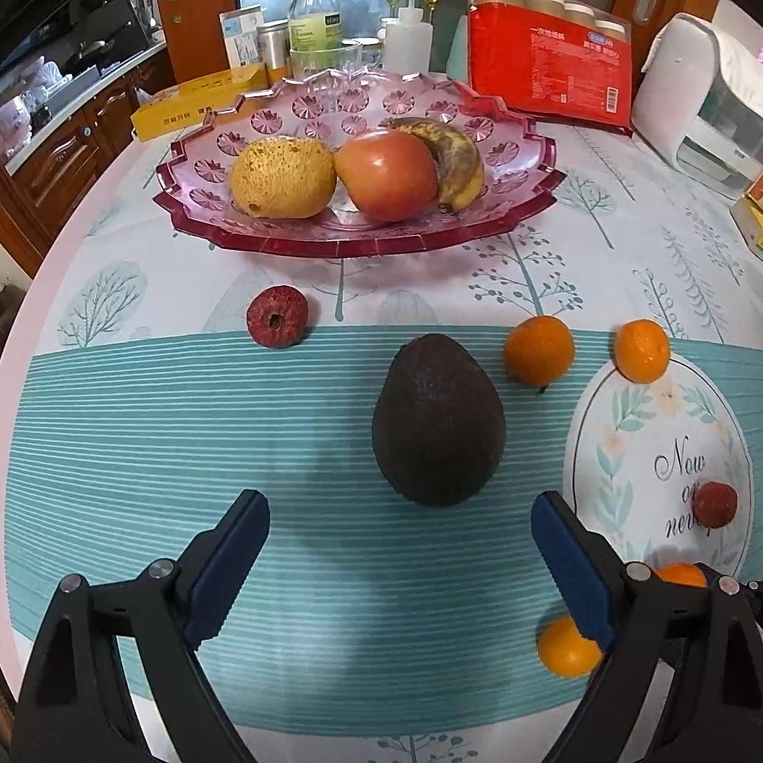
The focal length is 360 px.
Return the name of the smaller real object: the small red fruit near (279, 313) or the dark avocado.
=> small red fruit
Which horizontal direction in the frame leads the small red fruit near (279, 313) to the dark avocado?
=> right
